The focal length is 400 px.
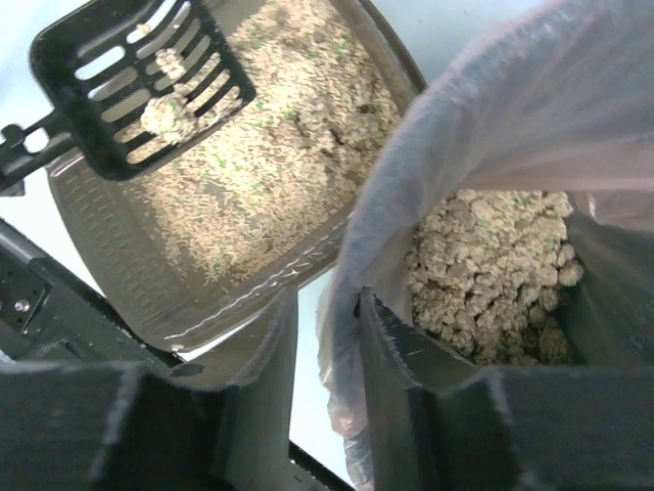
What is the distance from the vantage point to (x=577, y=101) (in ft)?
0.561

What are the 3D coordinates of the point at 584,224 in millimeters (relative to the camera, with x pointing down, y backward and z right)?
(-20, -335, 214)

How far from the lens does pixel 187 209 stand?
43.2 cm

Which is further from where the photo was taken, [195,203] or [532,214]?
[195,203]

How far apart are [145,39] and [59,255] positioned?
0.335 metres

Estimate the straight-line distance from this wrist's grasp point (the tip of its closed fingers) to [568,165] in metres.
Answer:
0.168

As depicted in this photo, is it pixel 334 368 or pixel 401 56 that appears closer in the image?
pixel 334 368

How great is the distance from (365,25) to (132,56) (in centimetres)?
16.5

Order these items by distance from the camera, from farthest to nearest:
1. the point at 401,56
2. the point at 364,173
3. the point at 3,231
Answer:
1. the point at 3,231
2. the point at 364,173
3. the point at 401,56

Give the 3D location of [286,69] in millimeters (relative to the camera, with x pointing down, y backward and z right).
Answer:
(-171, -380, -43)

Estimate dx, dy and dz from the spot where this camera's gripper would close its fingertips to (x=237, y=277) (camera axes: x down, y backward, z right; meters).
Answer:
(0.015, -0.283, -0.100)

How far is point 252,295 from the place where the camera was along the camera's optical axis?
0.352 metres

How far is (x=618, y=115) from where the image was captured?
18.3cm

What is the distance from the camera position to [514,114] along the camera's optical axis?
0.528 ft

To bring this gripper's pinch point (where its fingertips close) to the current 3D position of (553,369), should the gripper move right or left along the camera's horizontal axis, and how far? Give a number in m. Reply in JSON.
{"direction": "right", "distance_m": 0.020}

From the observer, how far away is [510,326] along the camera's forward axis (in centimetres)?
34.2

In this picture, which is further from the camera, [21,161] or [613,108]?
[21,161]

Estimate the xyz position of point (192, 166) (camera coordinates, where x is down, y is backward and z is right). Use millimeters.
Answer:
(-89, -436, -152)

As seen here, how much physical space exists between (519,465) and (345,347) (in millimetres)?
106

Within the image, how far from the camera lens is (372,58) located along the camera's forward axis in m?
0.299

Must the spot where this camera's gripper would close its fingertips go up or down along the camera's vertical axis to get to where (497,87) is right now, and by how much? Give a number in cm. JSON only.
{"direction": "up", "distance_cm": 7.3}

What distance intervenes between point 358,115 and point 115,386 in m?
0.364

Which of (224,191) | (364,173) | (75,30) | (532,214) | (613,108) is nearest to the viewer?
(613,108)

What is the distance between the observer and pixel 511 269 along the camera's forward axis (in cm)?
34.3

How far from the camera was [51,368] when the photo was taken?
34 millimetres

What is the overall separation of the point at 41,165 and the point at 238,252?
202 mm

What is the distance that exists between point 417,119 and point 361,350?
8.0 centimetres
